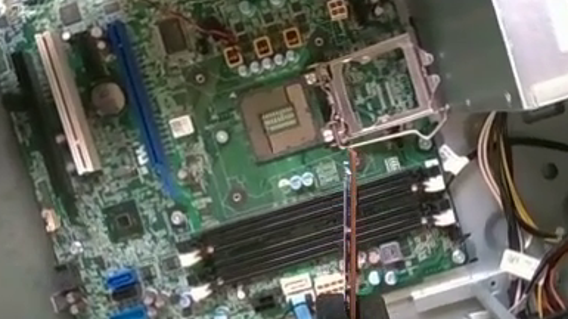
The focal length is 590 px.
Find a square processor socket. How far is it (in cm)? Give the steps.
Pixel: (281, 121)
Edge pixels: (269, 87), (291, 153)
Size in the image = √((291 - 269)² + (153 - 87)²) = 70 px
Actual size ≈ 4.1 cm
Depth = focal length × actual size / size in the image = 590 × 4.1 / 70 = 34.6 cm
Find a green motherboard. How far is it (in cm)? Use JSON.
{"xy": [188, 55], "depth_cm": 35.0}
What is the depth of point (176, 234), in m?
0.356
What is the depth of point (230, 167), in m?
0.353
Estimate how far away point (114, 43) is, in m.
0.340
